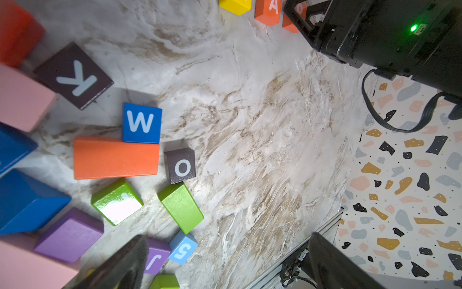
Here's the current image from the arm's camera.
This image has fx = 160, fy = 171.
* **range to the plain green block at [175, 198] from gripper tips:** 3.9 inches
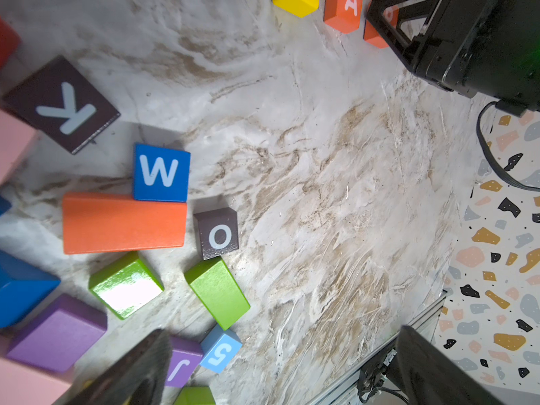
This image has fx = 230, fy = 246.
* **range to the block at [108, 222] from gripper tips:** 4.4 inches
